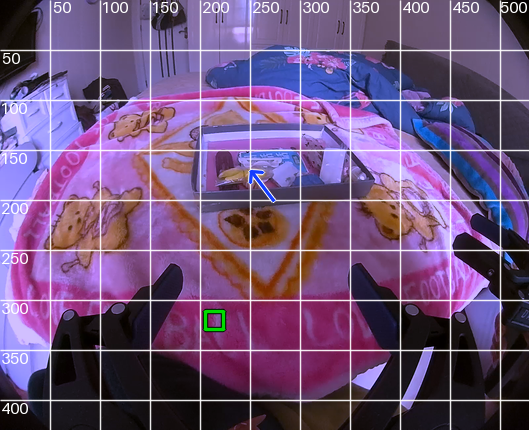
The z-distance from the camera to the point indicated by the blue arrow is 290 millimeters.
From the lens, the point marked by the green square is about 185 millimeters away.
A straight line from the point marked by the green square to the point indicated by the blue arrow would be 203 millimeters long.
